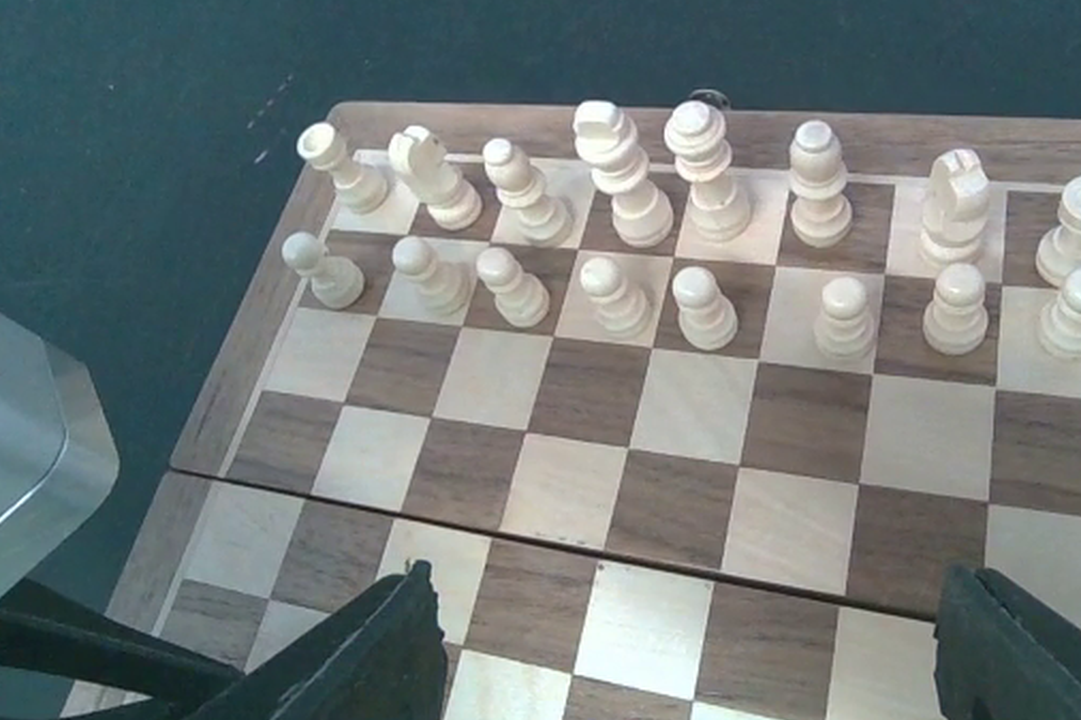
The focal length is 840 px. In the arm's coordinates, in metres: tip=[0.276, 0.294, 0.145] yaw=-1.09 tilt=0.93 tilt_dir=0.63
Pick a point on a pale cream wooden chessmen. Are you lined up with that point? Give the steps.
Pale cream wooden chessmen: pixel (706, 218)
Spot straight below the gripper: (781, 683)
Error right in the picture ≈ -0.014 m
Error up in the picture ≈ 0.123 m
Picture right, in the arm's axes = (cos(yaw), sin(yaw)) = (cos(-1.09), sin(-1.09)) = (0.462, -0.887)
Picture up, in the arm's axes = (-sin(yaw), cos(yaw)) = (0.887, 0.462)
Move = error right × picture right + error up × picture up = -0.014 × (0.462, -0.887) + 0.123 × (0.887, 0.462) = (0.103, 0.069) m
New position = tip + move = (0.276, 0.294) + (0.103, 0.069) = (0.379, 0.363) m
Distance to move = √(0.103² + 0.069²) = 0.124 m
Lined up (within 0.02 m)? 0.124 ≥ 0.02, so no
